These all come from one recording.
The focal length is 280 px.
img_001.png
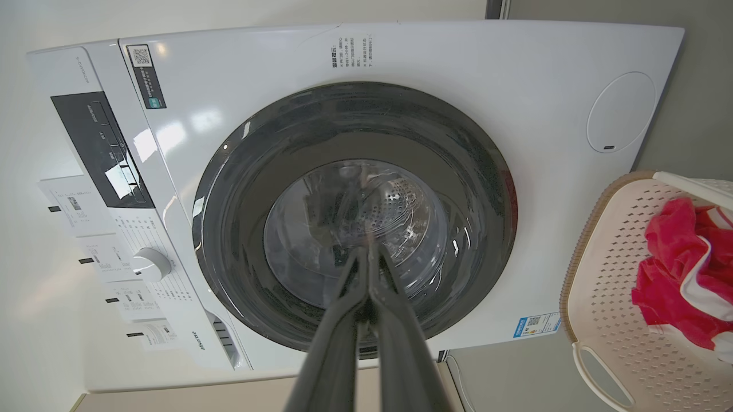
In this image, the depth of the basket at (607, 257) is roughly 0.405 meters.
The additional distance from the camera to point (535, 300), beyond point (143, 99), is 0.216 meters.
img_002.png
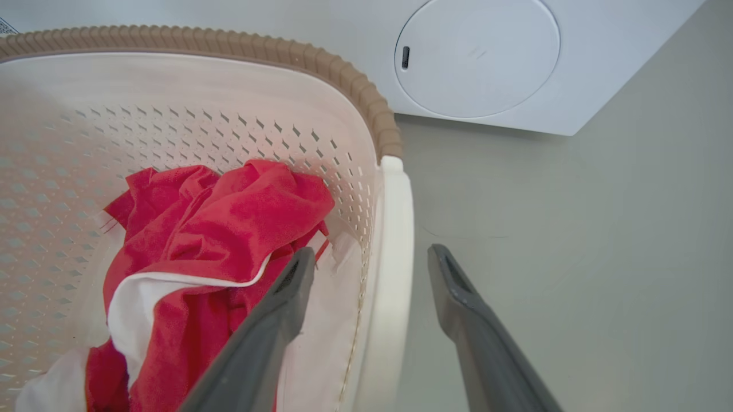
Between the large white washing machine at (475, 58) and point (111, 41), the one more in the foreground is point (111, 41).
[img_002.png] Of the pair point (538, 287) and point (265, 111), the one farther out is point (538, 287).
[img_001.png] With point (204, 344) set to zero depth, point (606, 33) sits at -0.242 meters.
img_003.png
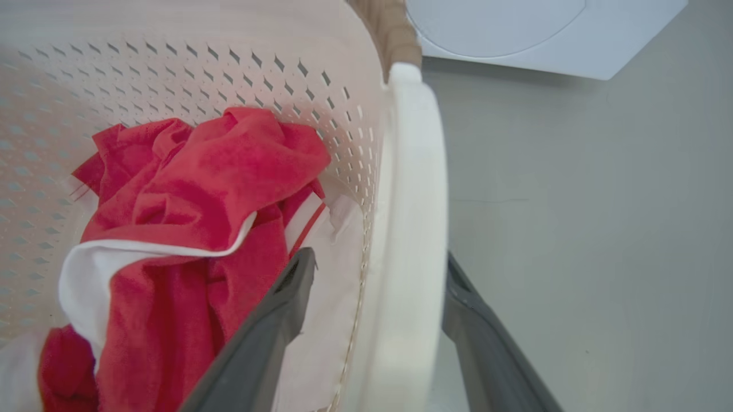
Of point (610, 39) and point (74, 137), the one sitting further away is point (74, 137).
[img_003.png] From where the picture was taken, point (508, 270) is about 0.187 meters away.
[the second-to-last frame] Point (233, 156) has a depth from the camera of 0.193 meters.
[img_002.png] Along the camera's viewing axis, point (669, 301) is 0.202 meters out.
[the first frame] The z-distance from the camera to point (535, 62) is 0.331 meters.
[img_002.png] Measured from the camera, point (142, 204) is 0.220 meters away.
